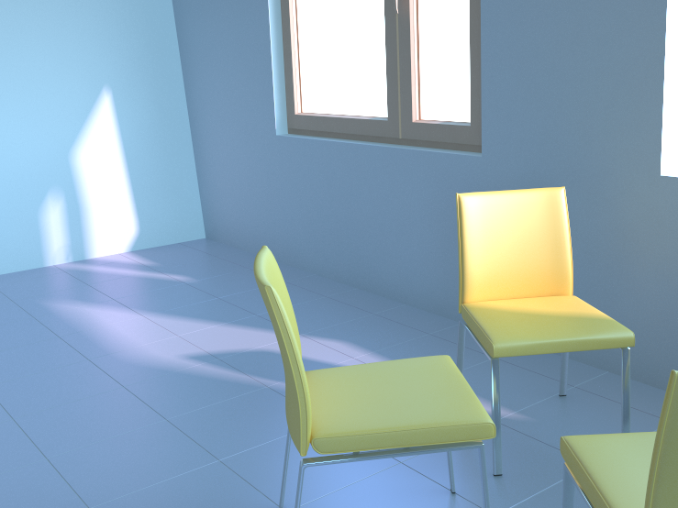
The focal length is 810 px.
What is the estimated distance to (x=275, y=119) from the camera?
4.30 metres

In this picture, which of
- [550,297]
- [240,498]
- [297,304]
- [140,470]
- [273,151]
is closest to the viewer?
[240,498]

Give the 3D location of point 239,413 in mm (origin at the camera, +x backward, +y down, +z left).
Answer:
(-2683, 520, 325)

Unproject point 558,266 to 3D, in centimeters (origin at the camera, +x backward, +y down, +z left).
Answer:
(-253, 4, -68)

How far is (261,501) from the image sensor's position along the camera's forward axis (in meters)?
2.16

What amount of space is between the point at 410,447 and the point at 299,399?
0.87ft

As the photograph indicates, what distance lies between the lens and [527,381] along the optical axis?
112 inches

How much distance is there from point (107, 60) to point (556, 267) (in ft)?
10.7

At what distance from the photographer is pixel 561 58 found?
279cm

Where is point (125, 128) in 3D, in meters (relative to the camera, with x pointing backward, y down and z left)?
(-4.85, -0.75, 1.29)

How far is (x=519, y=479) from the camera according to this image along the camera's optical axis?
222 centimetres

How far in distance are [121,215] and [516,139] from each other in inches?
106

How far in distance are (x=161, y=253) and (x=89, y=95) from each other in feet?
3.34

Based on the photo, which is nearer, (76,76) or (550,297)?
(550,297)

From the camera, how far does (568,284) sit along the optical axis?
2.54 m

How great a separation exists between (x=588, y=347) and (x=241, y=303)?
78.4 inches

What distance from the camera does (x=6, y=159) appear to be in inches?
175

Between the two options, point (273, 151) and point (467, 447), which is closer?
point (467, 447)

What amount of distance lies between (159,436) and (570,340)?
1274 mm

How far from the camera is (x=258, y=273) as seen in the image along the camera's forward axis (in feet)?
5.65

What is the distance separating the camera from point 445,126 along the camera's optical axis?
337 cm

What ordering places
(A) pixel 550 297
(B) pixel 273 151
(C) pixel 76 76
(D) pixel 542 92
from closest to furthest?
1. (A) pixel 550 297
2. (D) pixel 542 92
3. (B) pixel 273 151
4. (C) pixel 76 76

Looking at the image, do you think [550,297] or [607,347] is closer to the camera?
[607,347]
